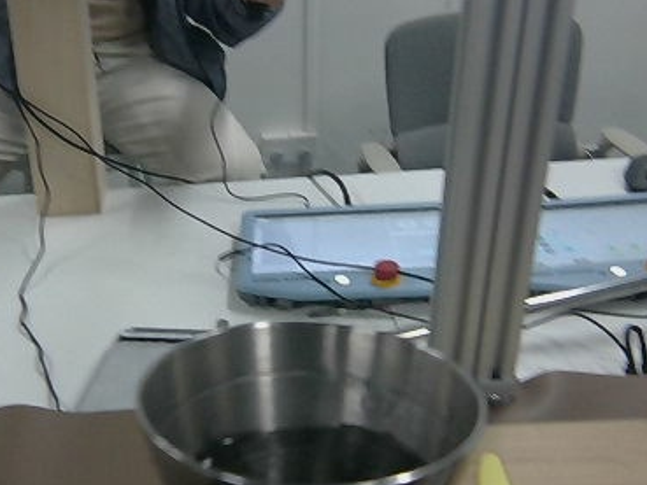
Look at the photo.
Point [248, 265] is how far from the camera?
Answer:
Looks like 989 mm.
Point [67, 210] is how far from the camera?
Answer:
Looks like 1178 mm.
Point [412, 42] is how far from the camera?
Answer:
Looks like 1784 mm.
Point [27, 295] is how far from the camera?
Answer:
Looks like 981 mm.
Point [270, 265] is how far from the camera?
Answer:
Looks like 987 mm.
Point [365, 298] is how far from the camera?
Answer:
Looks like 931 mm.
